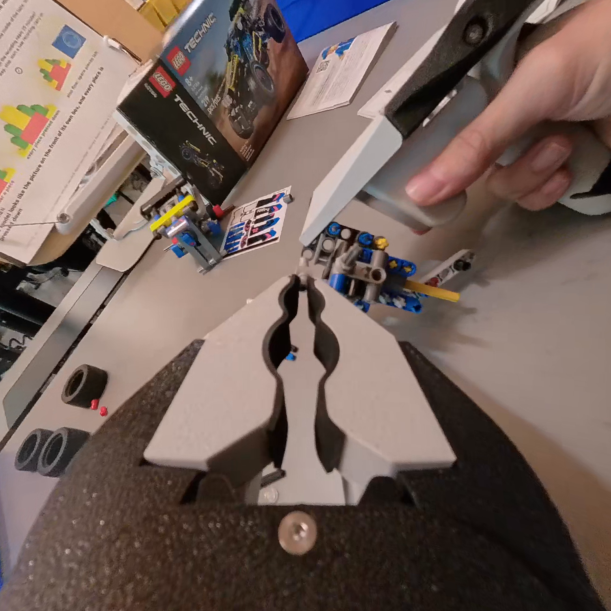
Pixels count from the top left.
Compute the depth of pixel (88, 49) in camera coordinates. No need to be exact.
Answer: 0.38 metres
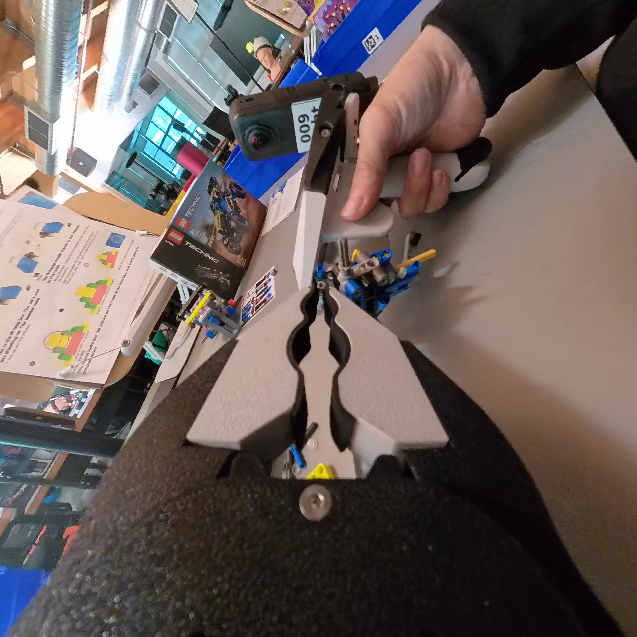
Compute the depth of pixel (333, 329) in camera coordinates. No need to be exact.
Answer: 0.11 metres
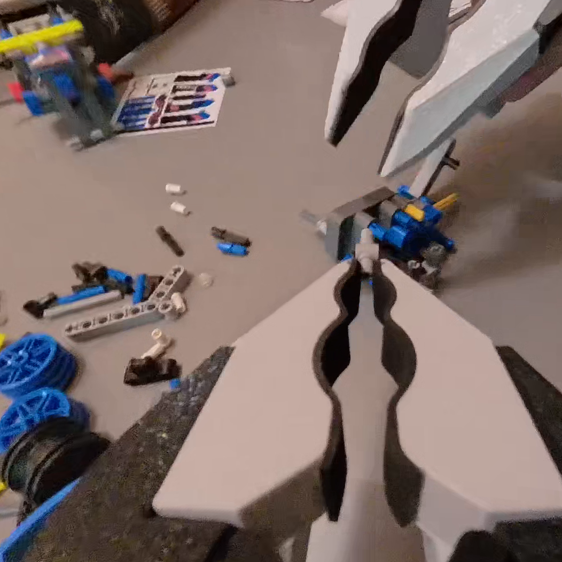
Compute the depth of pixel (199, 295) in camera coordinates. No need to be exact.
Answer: 0.24 metres
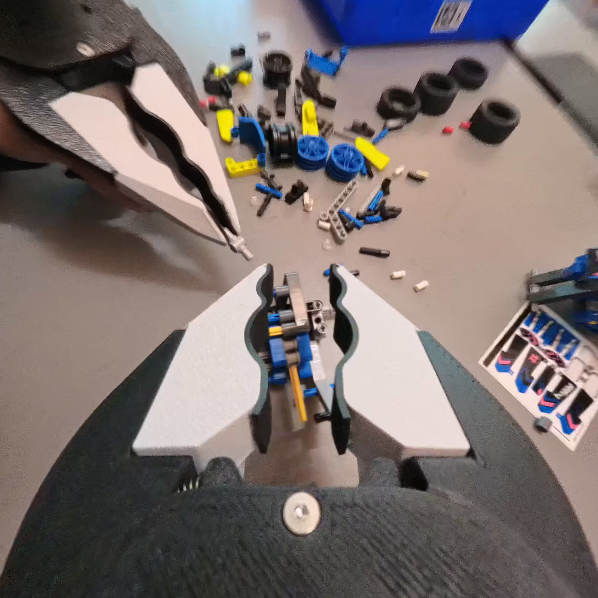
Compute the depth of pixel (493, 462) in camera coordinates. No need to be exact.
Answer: 0.06 metres
